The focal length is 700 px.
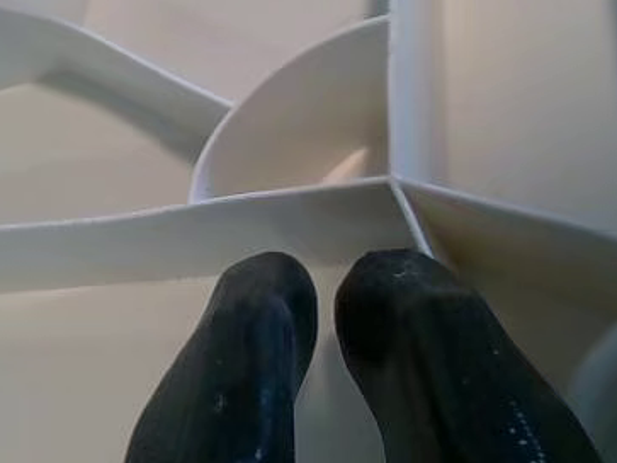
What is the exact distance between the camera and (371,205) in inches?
4.06

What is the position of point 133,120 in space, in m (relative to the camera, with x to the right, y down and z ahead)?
(-0.042, -0.027, 0.166)

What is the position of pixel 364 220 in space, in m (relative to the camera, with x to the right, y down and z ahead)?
(0.008, -0.002, 0.105)

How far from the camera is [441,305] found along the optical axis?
0.243 ft

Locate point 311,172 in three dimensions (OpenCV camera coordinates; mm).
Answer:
(1, -11, 126)

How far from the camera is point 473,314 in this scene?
0.075 metres

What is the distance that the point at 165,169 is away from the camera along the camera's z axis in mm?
159

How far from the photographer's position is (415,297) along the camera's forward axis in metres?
0.075

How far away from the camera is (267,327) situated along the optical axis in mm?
72

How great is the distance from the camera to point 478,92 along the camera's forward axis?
5.32 inches

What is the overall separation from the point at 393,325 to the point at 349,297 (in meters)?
0.016

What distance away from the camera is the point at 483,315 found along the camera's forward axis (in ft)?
0.246

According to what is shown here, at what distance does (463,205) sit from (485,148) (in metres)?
0.032

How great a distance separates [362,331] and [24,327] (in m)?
0.105

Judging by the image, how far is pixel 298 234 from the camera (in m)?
0.110

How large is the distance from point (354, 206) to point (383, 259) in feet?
0.053
